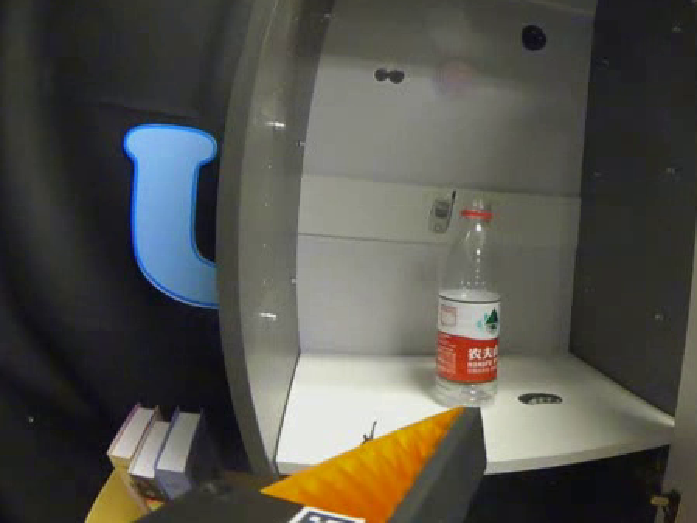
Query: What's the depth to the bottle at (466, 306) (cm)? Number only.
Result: 46.3
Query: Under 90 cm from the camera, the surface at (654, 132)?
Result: Yes
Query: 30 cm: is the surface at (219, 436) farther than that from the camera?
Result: Yes
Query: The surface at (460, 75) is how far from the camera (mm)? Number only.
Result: 575
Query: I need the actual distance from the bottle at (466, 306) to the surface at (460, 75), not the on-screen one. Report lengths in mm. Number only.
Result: 334
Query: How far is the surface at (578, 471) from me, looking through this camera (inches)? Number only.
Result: 23.6
